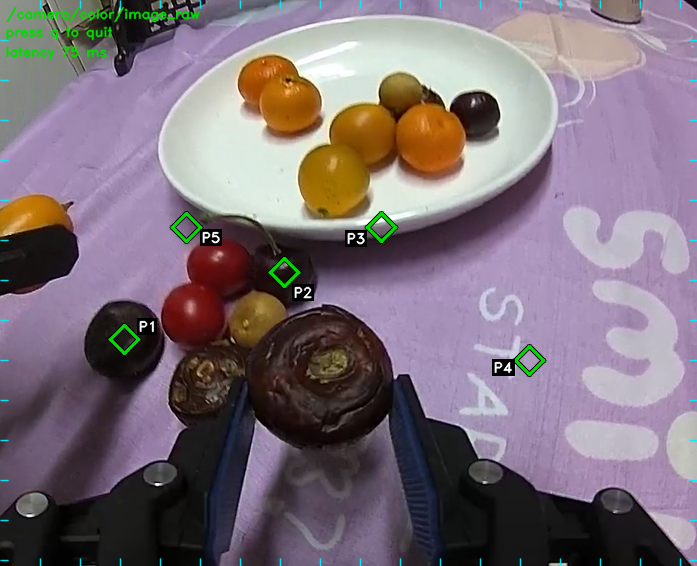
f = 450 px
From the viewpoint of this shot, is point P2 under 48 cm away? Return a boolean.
True
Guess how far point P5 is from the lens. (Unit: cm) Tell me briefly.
Around 25.7 cm.
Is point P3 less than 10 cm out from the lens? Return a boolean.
False
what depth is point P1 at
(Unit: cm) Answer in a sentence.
Its depth is about 18.6 cm.
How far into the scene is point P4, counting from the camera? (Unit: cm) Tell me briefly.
Approximately 17.3 cm.
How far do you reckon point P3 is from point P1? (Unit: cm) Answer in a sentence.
The distance is about 12.7 cm.
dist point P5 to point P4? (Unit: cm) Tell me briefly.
Around 20.3 cm, point to point.
